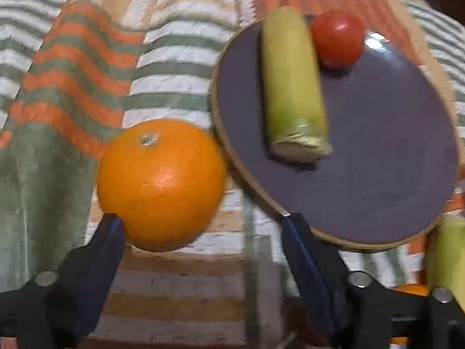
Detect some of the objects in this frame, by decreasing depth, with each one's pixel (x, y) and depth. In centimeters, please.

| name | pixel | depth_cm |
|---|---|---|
| red tomato | [338, 35] | 19.3 |
| dark purple plate | [390, 172] | 17.8 |
| yellow green corn cob | [296, 125] | 15.3 |
| large orange fruit | [165, 179] | 11.8 |

